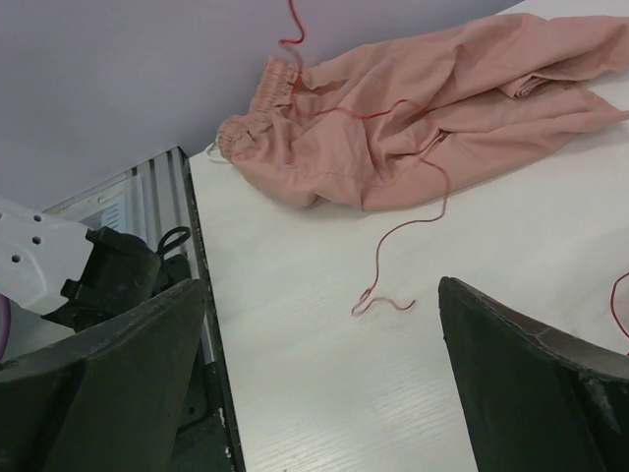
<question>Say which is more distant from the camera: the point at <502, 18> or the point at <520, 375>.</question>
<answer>point at <502, 18></answer>
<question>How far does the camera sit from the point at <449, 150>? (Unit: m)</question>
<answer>0.443</answer>
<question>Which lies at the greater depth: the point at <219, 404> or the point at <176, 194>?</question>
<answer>point at <176, 194></answer>
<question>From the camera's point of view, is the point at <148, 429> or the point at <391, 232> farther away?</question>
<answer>point at <391, 232></answer>
